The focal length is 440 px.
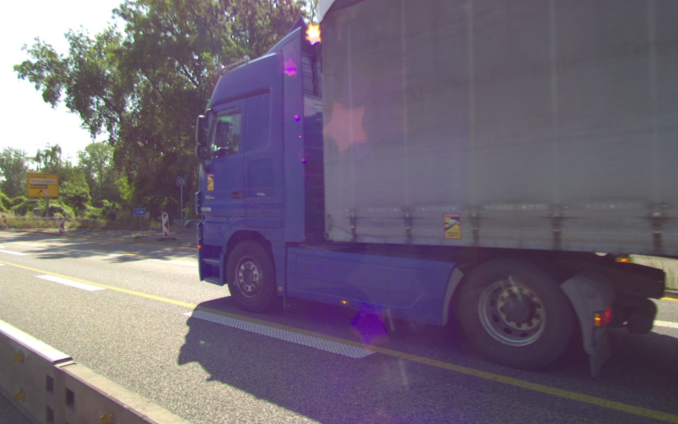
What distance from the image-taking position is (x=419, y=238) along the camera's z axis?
15.4ft

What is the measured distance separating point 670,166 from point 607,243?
2.26 feet

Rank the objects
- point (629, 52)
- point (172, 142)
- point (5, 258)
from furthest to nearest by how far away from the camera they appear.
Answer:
1. point (172, 142)
2. point (5, 258)
3. point (629, 52)

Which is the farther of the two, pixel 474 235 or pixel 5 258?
pixel 5 258

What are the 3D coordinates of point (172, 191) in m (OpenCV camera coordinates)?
(-14.45, -1.76, 37.14)

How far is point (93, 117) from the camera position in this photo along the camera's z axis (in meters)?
35.3

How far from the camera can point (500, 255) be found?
4.98 meters

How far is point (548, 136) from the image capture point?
3.93 m

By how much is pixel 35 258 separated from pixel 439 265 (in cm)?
1467

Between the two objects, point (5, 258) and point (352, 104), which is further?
point (5, 258)

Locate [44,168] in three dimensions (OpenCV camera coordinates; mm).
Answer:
(-36183, -5246, 51694)

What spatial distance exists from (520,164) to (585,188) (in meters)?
0.53

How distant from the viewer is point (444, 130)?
14.5 feet

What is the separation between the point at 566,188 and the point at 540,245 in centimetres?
52

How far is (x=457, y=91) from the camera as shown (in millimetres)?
4318

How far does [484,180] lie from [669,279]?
5.03 feet

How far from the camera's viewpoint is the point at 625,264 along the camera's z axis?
13.1ft

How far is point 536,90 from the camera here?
3911 mm

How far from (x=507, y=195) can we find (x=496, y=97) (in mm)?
876

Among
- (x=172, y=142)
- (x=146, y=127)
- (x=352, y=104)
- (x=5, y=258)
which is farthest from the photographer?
(x=146, y=127)

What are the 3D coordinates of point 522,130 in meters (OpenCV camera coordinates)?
(1.60, -0.70, 4.00)

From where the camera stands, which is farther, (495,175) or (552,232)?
(495,175)

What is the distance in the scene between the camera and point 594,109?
367cm
